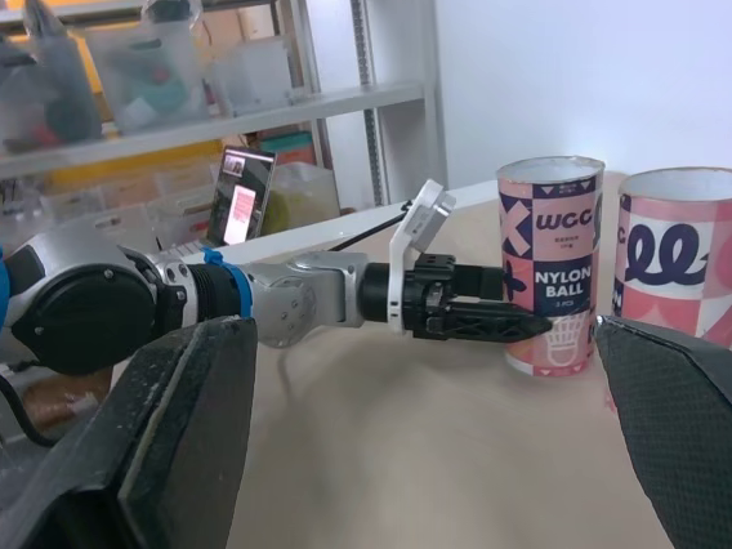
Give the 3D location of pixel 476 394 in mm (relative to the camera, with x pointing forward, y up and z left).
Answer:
(349, -84, -77)

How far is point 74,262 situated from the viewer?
270 mm

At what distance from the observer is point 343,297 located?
395 millimetres

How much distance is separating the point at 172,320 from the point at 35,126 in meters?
0.919

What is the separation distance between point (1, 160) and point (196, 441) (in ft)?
3.635

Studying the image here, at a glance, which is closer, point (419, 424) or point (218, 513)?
point (218, 513)

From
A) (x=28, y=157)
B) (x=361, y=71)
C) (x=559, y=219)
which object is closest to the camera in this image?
(x=559, y=219)

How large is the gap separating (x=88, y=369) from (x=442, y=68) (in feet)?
3.624

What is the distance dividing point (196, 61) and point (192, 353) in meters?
1.119

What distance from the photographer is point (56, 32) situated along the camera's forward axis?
39.93 inches

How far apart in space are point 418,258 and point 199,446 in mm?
332

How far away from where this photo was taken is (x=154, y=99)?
1041 mm

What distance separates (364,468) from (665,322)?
0.627ft

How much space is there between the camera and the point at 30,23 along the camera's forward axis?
1.013 meters

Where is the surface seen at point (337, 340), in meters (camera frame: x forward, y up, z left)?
(0.445, -0.058, 0.025)

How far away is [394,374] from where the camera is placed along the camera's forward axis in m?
0.387

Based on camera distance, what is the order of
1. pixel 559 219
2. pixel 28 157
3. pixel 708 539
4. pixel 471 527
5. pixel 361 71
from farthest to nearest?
pixel 361 71
pixel 28 157
pixel 559 219
pixel 471 527
pixel 708 539

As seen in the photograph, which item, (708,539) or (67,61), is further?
(67,61)

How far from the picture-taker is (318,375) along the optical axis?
401 mm

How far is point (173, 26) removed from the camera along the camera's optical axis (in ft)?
3.311

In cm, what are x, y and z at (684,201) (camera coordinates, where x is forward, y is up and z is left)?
(24.8, 3.6, -15.9)

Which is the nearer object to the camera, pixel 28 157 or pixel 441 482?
pixel 441 482

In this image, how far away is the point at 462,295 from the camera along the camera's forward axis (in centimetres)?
39.0
